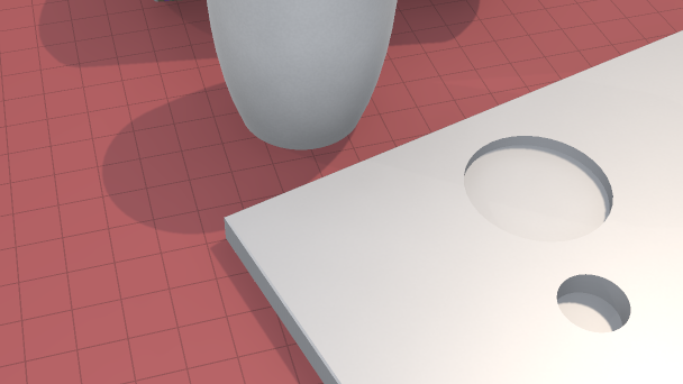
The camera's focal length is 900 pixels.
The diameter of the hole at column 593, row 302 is 0.017 m.
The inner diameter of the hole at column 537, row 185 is 0.040 m.
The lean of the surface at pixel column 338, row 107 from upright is 10 degrees.
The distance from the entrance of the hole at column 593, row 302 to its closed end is 0.007 m.
